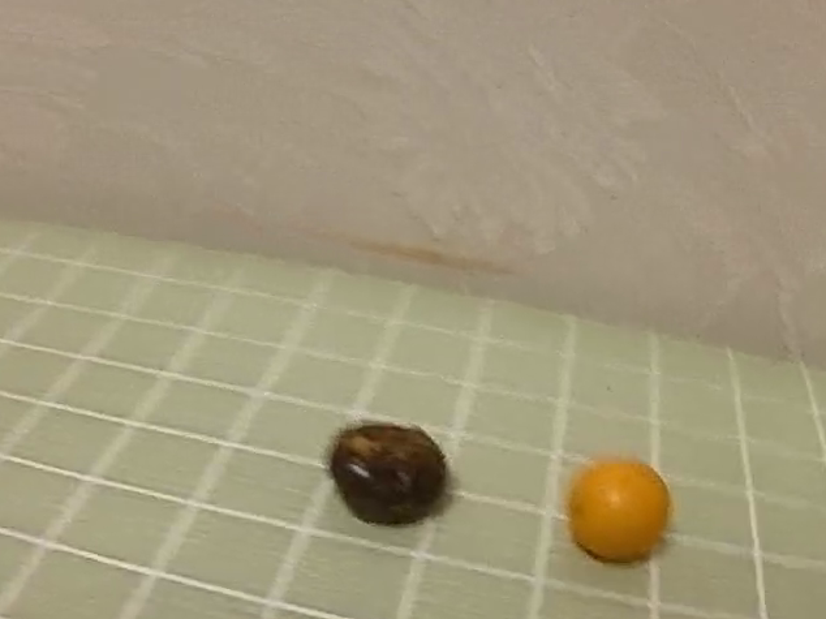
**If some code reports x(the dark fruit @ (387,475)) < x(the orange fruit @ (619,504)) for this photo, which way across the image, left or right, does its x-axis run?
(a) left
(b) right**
b

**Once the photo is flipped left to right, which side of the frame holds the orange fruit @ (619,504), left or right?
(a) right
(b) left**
b

